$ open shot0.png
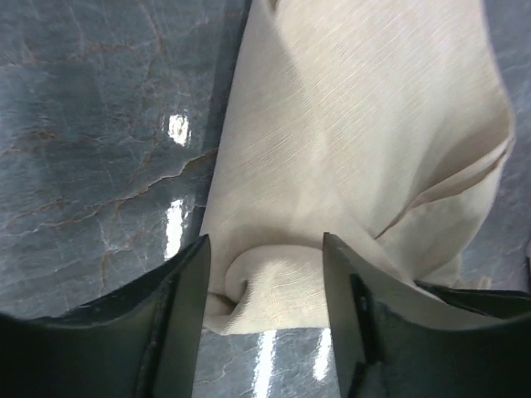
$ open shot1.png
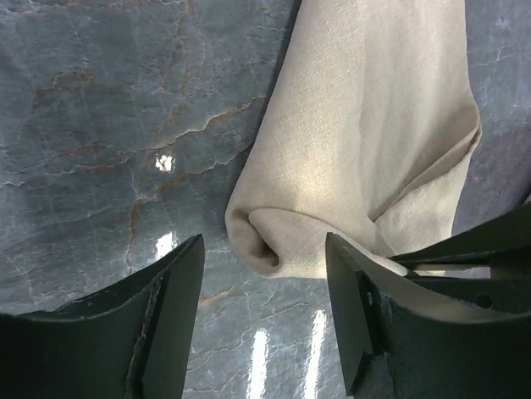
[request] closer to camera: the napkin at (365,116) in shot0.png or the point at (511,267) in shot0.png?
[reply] The napkin at (365,116) in shot0.png.
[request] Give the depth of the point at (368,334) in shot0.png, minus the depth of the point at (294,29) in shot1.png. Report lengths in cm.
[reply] -10.2 centimeters.
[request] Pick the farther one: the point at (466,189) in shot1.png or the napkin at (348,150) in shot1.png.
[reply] The point at (466,189) in shot1.png.
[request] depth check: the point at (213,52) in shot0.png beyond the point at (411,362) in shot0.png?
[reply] Yes.
